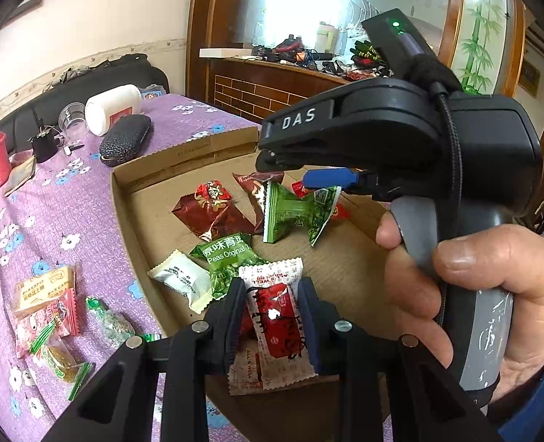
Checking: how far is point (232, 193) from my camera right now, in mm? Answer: about 242 millimeters
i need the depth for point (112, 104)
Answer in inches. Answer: about 12 inches
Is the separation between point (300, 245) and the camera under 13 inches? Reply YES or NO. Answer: YES
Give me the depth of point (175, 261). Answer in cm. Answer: about 15 centimeters
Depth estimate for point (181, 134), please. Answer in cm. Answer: about 33 centimeters
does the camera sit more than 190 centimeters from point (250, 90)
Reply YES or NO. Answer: NO
